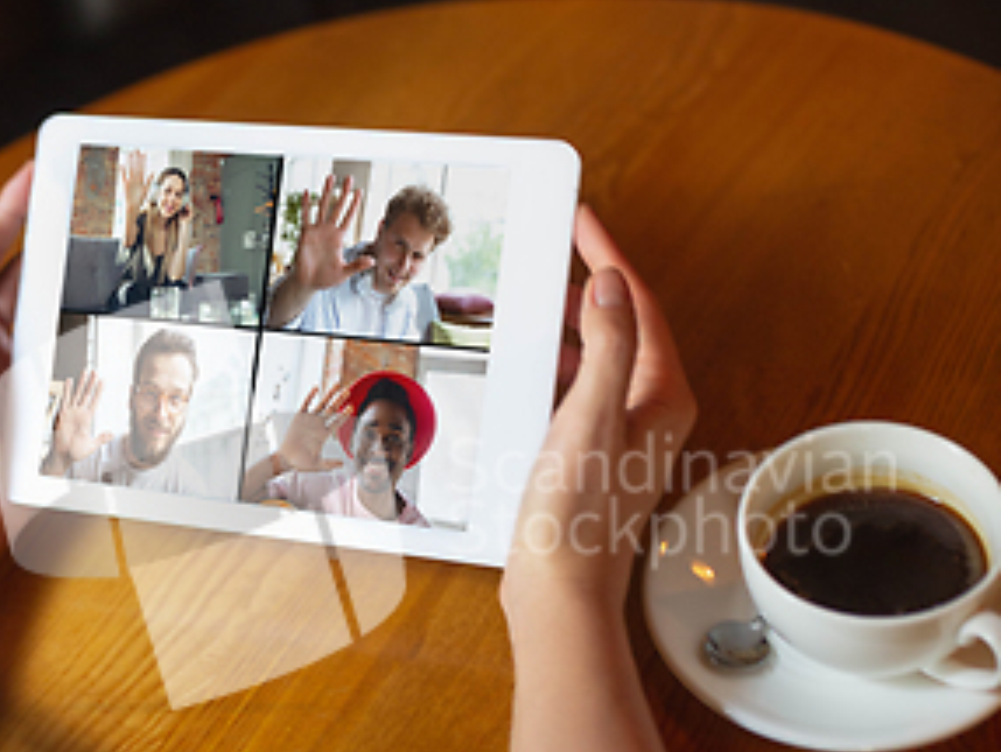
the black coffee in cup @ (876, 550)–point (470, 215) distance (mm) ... 196
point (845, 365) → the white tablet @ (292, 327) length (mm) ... 211
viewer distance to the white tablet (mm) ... 600
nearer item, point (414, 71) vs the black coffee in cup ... black coffee in cup
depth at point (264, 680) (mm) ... 558
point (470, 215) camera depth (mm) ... 591
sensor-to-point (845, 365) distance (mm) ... 599
